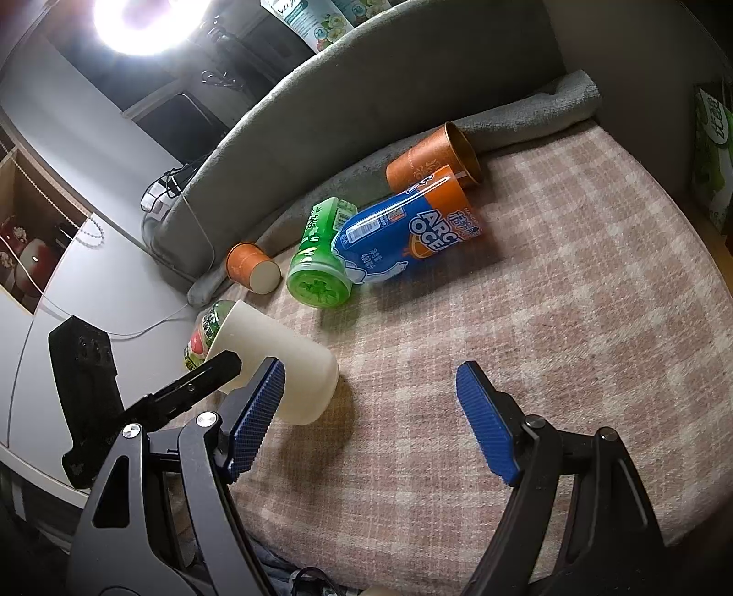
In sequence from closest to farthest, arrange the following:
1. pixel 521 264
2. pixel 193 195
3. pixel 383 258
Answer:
pixel 521 264
pixel 383 258
pixel 193 195

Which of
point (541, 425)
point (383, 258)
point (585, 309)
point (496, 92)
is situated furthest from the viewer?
point (496, 92)

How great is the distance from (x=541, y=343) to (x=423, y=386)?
0.087 meters

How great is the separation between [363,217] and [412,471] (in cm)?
19.7

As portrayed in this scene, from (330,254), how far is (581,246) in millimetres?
216

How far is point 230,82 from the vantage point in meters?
0.319

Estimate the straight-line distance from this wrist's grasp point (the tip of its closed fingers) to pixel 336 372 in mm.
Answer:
87

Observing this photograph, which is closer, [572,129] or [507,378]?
[507,378]

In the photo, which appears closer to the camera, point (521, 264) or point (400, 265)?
point (521, 264)

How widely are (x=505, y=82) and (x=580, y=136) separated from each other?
0.356ft

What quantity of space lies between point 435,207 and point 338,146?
0.208 meters

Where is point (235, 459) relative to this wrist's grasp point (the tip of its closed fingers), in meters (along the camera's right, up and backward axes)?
(-0.037, -0.009, 0.069)

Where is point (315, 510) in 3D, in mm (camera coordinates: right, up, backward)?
(-43, -181, -177)

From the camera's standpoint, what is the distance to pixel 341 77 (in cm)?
25.7

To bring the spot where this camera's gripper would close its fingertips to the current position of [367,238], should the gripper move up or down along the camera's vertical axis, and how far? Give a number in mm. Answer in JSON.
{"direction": "up", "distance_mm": 78}

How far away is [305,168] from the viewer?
1.212 ft

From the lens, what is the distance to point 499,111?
0.778 feet

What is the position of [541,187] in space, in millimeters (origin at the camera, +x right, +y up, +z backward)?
(158, 93, -210)

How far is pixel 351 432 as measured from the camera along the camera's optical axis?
20.3 centimetres

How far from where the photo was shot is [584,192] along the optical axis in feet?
0.583

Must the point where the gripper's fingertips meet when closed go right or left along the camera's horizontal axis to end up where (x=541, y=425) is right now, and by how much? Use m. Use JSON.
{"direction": "right", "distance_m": 0.051}

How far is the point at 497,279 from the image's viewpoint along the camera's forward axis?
19.9 centimetres

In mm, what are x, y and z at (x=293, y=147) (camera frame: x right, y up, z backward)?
(-101, 194, -341)

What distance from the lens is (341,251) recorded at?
23.6cm

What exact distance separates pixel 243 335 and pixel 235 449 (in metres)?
0.124

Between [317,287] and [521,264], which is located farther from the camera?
[317,287]

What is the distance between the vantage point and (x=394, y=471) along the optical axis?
16.5cm
